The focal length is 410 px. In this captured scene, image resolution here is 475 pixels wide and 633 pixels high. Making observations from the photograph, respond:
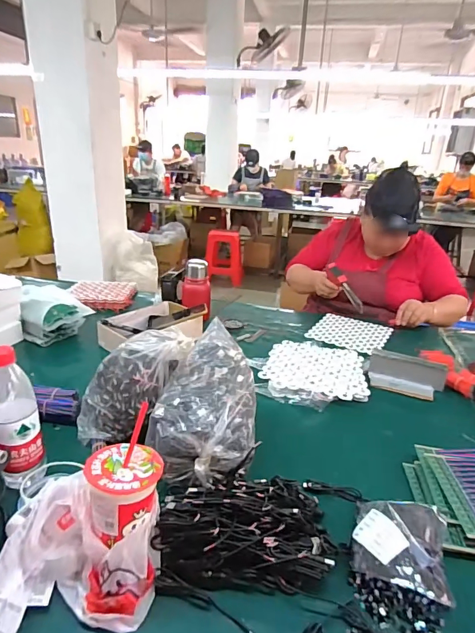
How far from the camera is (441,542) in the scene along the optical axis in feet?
1.820

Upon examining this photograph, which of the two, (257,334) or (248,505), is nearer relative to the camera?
(248,505)

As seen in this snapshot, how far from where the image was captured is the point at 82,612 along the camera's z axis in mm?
458

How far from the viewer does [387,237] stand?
1.360m

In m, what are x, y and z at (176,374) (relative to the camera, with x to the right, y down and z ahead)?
(-0.106, 0.100, 0.712)

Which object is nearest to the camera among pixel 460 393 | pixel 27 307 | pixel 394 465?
pixel 394 465

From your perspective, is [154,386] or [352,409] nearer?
[154,386]

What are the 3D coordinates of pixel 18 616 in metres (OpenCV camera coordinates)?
(-0.241, 0.329, 0.447)

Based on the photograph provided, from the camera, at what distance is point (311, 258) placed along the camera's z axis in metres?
1.617

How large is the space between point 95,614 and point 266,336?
0.802 meters

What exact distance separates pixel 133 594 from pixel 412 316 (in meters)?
1.064

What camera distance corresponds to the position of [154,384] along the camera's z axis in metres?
0.675

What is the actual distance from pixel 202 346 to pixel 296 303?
1.896 meters

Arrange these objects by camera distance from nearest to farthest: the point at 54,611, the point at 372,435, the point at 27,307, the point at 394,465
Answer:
the point at 54,611
the point at 394,465
the point at 372,435
the point at 27,307

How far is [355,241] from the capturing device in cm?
150.9

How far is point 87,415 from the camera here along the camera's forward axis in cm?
73.3

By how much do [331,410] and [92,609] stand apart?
21.96 inches

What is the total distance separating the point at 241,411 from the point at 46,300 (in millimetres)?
682

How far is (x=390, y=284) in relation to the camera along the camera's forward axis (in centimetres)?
145.8

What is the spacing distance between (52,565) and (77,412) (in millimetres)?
305

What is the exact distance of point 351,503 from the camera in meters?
0.625

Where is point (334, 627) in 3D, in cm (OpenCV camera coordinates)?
(11.2, 35.9, 47.0)
